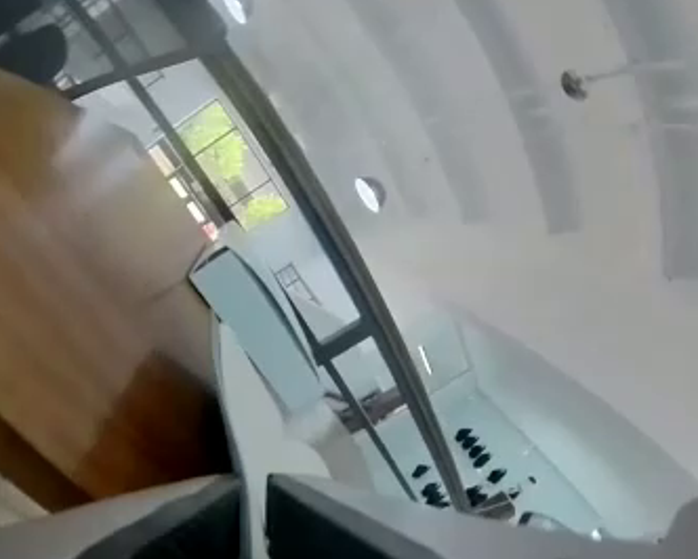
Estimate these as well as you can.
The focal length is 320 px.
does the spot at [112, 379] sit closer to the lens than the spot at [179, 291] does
yes
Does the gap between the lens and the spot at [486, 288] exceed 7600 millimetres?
no
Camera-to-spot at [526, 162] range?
3442 millimetres
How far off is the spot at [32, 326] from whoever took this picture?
87 millimetres
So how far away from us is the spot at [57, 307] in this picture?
107 millimetres
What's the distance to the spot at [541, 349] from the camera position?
2521 millimetres
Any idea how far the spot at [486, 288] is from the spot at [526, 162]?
1438 millimetres
